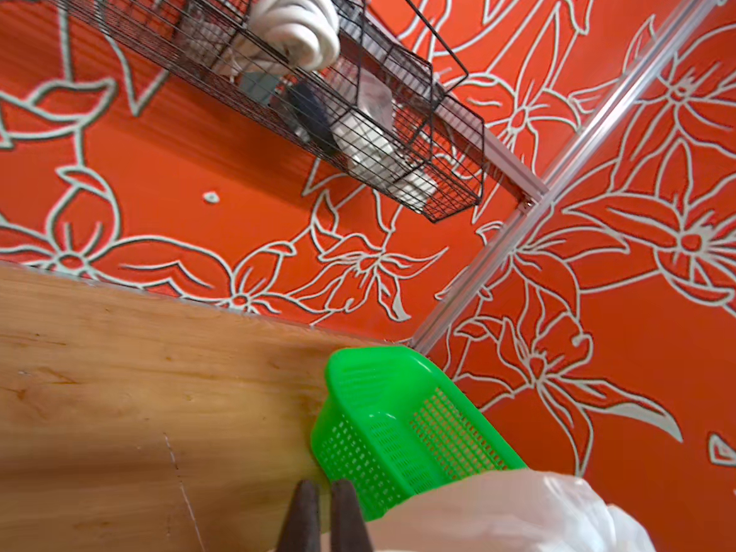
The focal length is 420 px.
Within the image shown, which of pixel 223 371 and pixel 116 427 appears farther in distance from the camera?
pixel 223 371

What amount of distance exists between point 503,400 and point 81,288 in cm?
72.4

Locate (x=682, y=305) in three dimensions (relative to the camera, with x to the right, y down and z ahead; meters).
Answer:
(0.472, 0.040, 0.693)

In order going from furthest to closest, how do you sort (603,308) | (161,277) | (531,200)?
(531,200) → (603,308) → (161,277)

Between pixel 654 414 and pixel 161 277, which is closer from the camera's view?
pixel 161 277

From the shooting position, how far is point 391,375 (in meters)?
0.615

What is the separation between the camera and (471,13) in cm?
53.9

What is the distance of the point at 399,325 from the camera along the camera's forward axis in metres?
0.895

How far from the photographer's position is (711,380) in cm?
65.6

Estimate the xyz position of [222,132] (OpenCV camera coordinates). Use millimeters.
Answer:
(-166, -154, 462)

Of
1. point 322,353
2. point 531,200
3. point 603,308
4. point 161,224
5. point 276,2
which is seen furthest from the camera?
point 531,200

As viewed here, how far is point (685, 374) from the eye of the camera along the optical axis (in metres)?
0.676

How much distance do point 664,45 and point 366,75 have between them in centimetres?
62.4

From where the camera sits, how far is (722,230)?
0.678 metres

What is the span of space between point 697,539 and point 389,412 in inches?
17.44

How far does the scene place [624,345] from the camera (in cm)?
73.1

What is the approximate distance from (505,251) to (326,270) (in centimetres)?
39.4

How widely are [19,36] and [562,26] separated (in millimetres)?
670

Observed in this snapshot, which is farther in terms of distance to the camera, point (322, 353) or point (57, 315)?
point (322, 353)

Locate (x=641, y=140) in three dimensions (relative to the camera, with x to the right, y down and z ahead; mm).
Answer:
(464, -220, 769)

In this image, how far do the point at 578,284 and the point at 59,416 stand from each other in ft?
2.565

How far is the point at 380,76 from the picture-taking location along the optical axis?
50.3cm

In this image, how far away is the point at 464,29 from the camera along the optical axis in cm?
54.7
